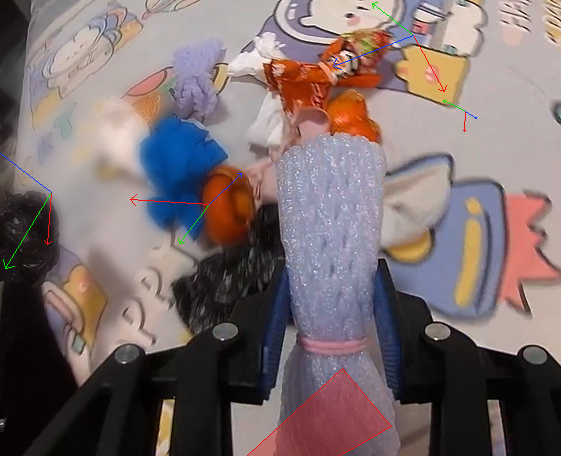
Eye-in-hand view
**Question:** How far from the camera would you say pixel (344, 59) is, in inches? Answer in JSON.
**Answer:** {"result_in": 9.7}

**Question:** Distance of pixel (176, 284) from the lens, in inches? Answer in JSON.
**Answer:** {"result_in": 9.3}

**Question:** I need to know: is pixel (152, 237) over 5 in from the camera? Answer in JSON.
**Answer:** {"result": true}

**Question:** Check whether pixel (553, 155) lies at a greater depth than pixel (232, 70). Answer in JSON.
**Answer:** {"result": false}

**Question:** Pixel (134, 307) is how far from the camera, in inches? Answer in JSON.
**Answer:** {"result_in": 10.3}

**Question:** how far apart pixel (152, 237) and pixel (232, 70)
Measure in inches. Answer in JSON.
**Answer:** {"result_in": 7.3}

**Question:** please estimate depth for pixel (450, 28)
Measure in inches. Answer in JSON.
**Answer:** {"result_in": 11.1}

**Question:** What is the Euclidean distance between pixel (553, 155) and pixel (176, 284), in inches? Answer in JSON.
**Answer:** {"result_in": 13.0}

